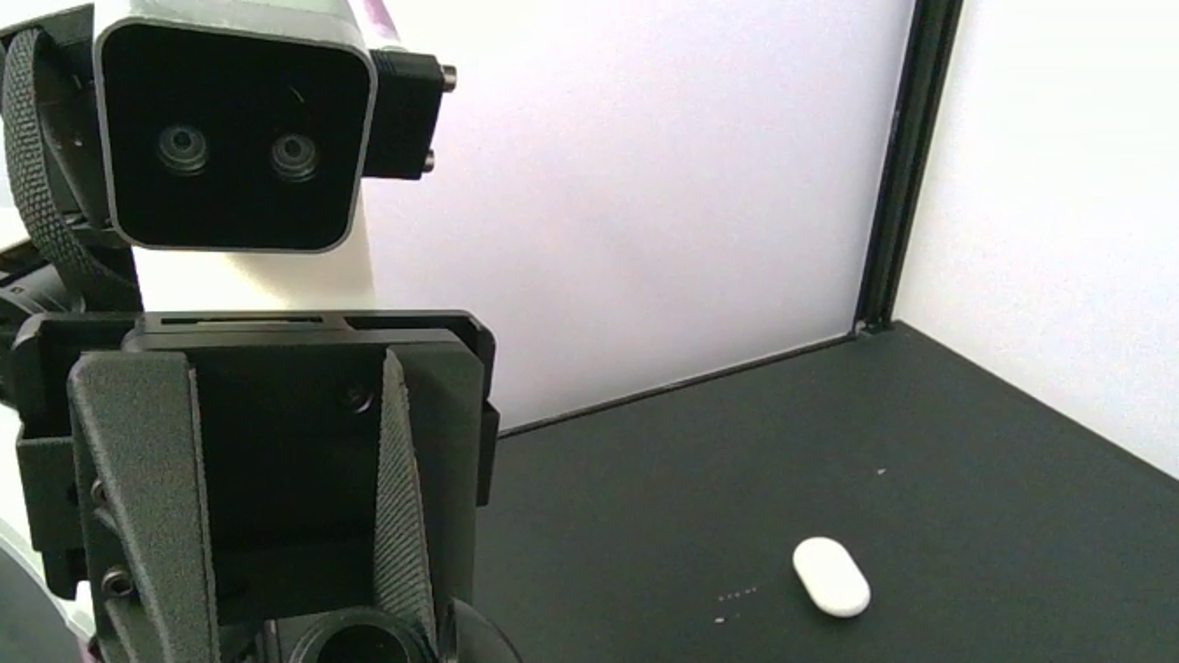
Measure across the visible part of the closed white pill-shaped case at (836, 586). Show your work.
True size ≈ 6.3 cm
Edges: (808, 539), (854, 616)
Size in the image = √((854 - 808)² + (616 - 539)²) = 90 px
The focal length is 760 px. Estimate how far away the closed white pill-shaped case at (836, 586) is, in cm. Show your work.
Distance = focal length × true size / size in the image = 760 × 6.3 / 90 = 53.2 cm
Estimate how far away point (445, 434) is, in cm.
14.2
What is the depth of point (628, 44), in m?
0.646
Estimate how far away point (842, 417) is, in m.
0.718
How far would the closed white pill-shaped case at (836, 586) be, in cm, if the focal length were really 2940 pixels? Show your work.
Distance = focal length × true size / size in the image = 2940 × 6.3 / 90 = 205.8 cm
